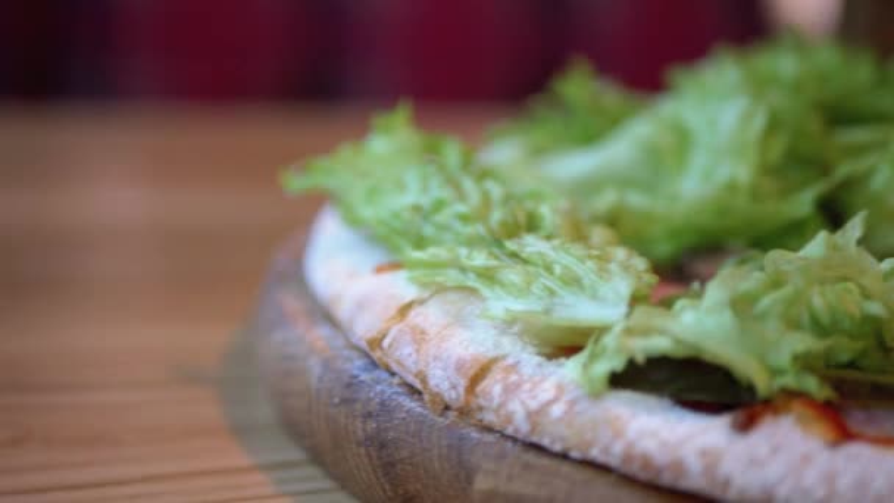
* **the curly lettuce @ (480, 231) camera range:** 15 inches
